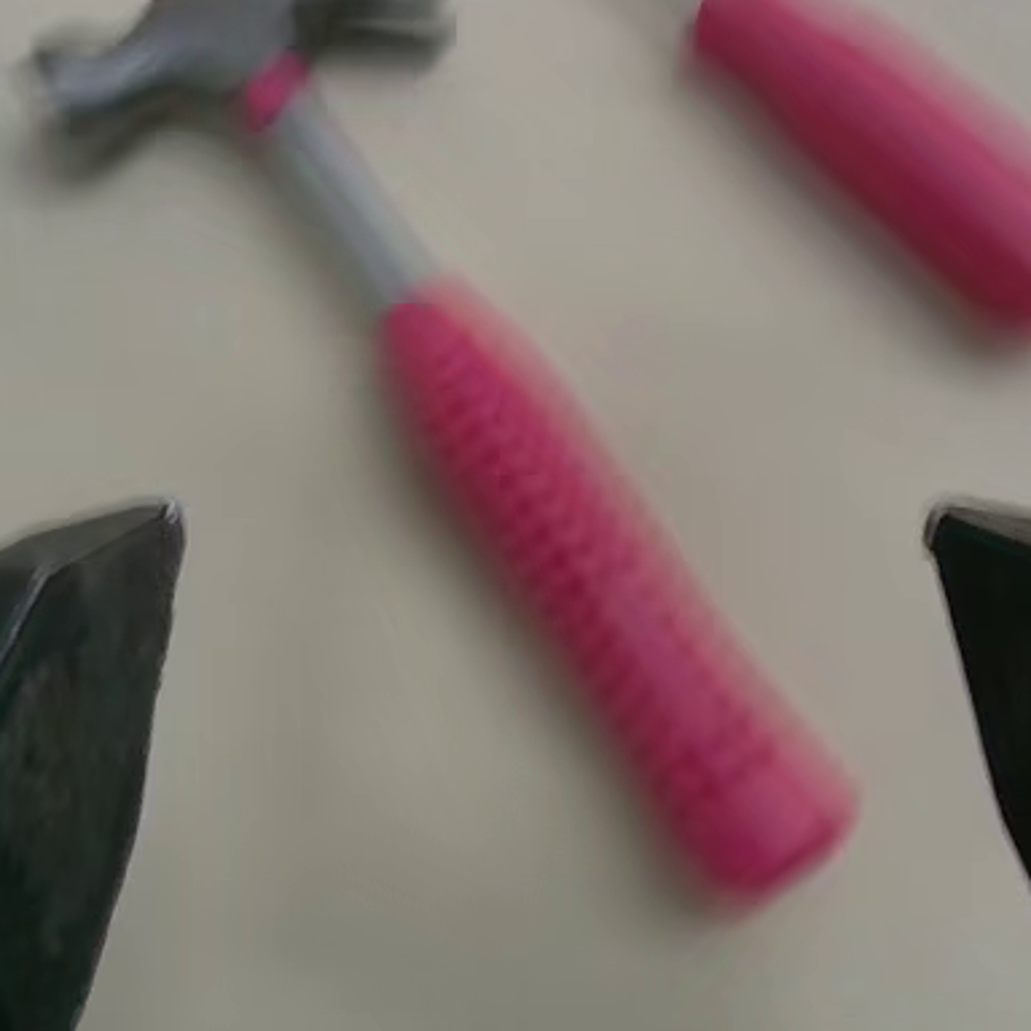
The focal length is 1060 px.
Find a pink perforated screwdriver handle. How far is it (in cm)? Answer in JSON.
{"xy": [753, 804], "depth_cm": 13.1}
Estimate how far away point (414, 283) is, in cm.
17.6
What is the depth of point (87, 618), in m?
0.074
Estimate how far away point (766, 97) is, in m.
0.200
